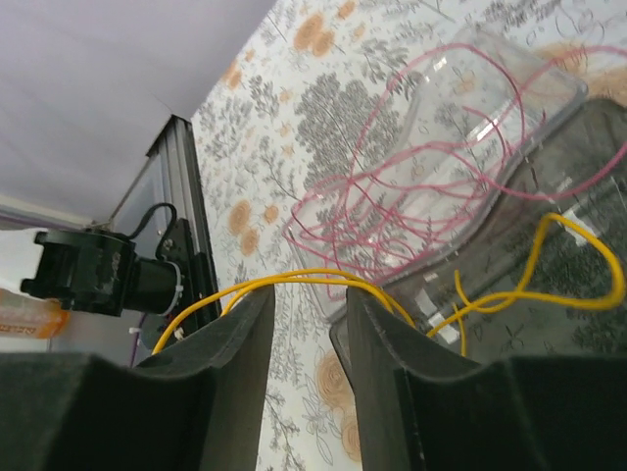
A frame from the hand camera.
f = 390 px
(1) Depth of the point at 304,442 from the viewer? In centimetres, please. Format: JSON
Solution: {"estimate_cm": 27.9}
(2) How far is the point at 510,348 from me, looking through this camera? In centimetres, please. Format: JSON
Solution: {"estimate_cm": 20.1}
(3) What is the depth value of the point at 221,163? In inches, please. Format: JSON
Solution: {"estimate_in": 19.1}
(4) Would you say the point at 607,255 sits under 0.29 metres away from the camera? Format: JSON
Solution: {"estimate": true}
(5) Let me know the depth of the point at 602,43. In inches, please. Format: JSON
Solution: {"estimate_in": 8.3}
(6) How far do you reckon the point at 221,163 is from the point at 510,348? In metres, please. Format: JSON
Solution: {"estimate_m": 0.391}
